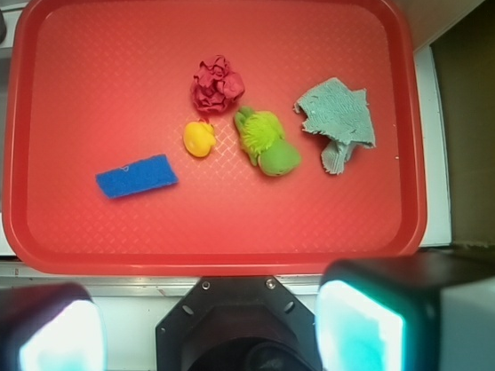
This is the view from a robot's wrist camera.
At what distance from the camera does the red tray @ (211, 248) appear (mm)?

289 mm

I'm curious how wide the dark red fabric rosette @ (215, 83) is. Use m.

0.051 m

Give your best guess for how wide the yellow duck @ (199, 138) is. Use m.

0.031 m

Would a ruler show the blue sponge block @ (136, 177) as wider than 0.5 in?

Yes

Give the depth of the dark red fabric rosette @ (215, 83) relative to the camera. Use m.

0.270 m

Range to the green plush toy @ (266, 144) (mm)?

266 mm

